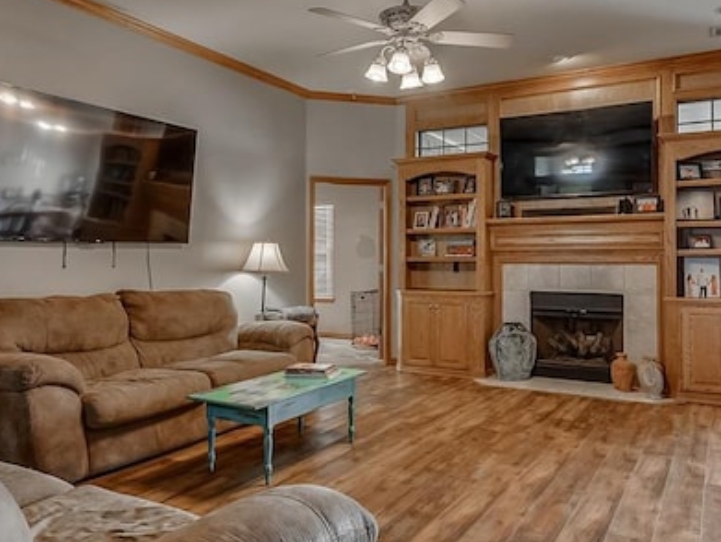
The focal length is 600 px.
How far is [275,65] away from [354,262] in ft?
14.6

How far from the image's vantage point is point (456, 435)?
3.97 metres

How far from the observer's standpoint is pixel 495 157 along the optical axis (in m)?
5.93

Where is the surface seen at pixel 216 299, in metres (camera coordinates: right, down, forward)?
(-1.12, 0.22, 4.84)

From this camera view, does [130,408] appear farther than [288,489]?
Yes

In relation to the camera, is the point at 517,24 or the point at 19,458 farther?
the point at 517,24

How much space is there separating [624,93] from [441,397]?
324cm

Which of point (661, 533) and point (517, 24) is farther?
point (517, 24)

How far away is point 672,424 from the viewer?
4.15 m

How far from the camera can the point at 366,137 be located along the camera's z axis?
21.7 ft

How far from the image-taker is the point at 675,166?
4.95 m

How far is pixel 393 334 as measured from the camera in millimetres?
6684

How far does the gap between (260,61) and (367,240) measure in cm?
445

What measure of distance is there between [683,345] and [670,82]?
232cm

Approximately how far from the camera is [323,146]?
21.5 ft

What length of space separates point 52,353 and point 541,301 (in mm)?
4095

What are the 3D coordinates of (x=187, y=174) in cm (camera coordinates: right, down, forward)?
(-139, -79, 493)

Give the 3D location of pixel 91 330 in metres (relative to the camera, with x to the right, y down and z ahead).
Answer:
(-1.70, 0.37, 3.96)

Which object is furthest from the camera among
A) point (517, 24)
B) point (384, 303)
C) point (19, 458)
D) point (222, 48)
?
point (384, 303)

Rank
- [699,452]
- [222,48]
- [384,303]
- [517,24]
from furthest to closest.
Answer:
[384,303], [222,48], [517,24], [699,452]

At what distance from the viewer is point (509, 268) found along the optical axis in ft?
19.2

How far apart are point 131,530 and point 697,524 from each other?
232 centimetres

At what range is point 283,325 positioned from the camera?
15.9 feet
